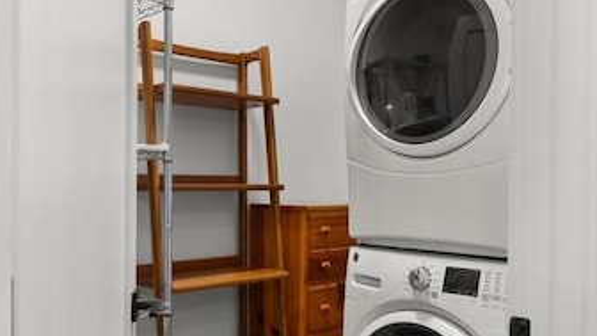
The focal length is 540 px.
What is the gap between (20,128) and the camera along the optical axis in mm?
434

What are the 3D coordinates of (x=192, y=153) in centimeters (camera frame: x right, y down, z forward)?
(-43, -5, 223)

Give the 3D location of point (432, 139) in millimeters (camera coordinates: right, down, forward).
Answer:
(374, -77, 1497)

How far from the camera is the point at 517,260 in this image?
92cm

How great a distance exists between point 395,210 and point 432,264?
0.69 ft

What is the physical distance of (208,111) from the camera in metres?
2.29

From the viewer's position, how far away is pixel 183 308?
7.06 feet

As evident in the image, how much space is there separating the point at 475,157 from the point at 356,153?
0.44 meters

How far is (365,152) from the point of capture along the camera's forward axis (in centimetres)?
170

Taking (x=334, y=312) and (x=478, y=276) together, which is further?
(x=334, y=312)

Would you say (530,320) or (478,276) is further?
(478,276)

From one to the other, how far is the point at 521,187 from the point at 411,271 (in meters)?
0.62

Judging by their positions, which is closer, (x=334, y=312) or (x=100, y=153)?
(x=100, y=153)

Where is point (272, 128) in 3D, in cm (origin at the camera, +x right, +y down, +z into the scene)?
(-10, -16, 227)

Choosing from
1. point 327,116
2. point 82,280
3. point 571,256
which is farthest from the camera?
point 327,116

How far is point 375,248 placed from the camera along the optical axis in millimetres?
1700

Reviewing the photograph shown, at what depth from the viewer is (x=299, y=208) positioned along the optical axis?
2.14 meters

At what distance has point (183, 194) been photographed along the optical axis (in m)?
2.19

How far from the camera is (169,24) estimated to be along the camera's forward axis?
1.81 m

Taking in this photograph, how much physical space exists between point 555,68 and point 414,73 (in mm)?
742

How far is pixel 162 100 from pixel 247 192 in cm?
56

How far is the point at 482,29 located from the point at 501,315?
72 centimetres

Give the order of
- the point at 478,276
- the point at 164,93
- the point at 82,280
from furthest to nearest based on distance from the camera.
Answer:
the point at 164,93 → the point at 478,276 → the point at 82,280
